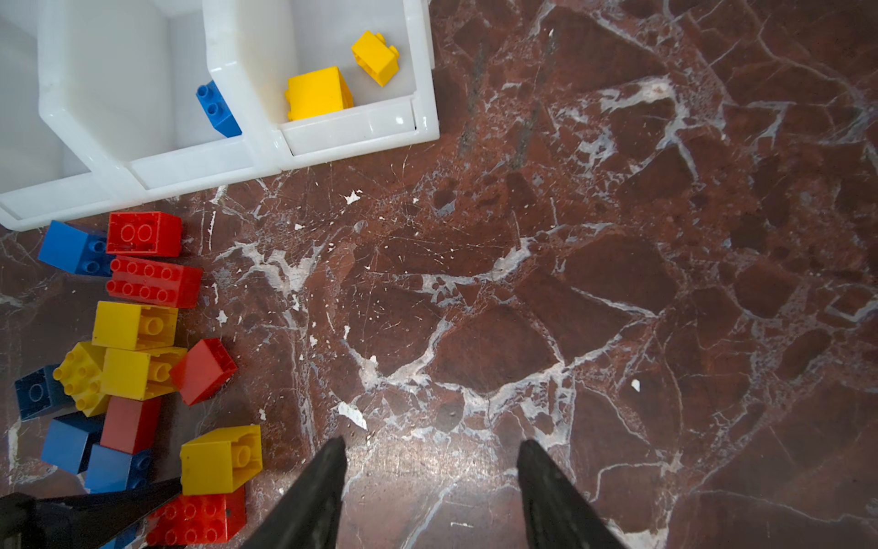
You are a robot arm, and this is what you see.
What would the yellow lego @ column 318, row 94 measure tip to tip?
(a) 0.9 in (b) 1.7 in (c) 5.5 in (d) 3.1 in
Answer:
b
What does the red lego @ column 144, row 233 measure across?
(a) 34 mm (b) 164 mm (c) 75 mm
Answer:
a
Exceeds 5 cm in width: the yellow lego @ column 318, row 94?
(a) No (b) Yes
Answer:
a
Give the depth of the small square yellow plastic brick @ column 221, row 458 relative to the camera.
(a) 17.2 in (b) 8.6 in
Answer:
b
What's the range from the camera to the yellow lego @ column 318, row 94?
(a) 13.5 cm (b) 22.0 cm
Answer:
b
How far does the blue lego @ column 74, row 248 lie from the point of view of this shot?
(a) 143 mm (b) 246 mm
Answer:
b
